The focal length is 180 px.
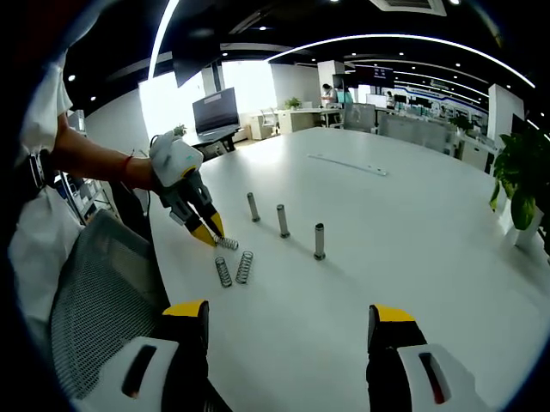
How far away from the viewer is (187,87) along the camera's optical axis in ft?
9.395

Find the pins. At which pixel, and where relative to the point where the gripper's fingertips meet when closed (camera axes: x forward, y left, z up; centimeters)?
(283, 221), offset (16.3, 0.5, 5.9)

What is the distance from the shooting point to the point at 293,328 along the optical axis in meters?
0.180

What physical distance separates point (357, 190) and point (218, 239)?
322 mm

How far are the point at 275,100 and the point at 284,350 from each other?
5.529 metres

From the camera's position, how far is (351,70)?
4190 mm

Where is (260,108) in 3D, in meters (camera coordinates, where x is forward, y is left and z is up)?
(4.262, 0.624, 3.010)

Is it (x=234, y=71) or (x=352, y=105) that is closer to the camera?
(x=352, y=105)

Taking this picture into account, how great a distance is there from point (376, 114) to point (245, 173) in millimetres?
2733

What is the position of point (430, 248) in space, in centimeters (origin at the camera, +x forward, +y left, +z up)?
(23.0, -24.7, -4.9)

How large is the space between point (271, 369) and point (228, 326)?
0.246 feet

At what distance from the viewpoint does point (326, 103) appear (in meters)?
3.724

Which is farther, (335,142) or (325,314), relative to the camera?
(335,142)

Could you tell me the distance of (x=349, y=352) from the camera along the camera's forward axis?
14.5cm

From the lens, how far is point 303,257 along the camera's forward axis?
26.4 cm

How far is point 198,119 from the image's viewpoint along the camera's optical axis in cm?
93.0

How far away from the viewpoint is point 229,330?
0.182m

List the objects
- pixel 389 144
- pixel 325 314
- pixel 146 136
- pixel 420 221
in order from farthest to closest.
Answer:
pixel 146 136
pixel 389 144
pixel 420 221
pixel 325 314
